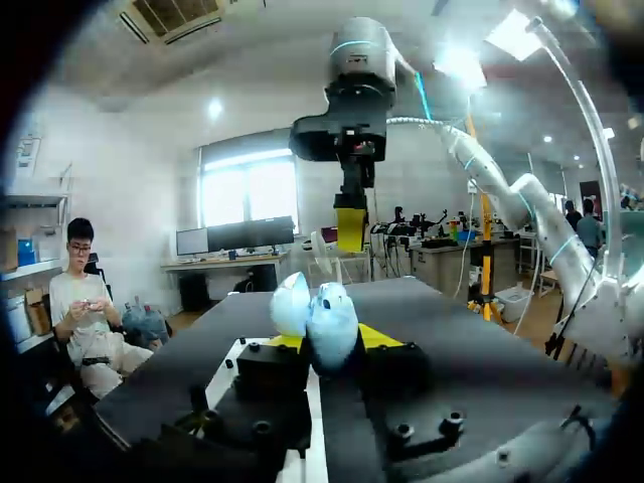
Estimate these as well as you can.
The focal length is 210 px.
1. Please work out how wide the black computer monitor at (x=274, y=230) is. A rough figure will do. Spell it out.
thirty-two centimetres
